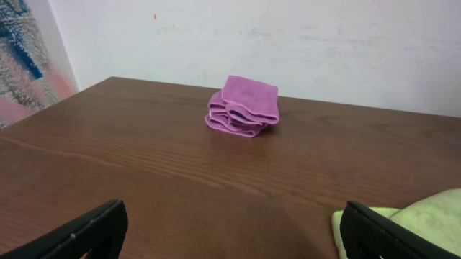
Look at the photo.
how far to strafe and how far to raise or lower to aim at the cloth at pixel 429,218
Reply in plain English.
=> 226mm to the right and 135mm down should do it.
What forward distance along the gripper's pointing direction separates the fingertips from the cloth at pixel 429,218? Reply in plain English.
=> Still 123mm.
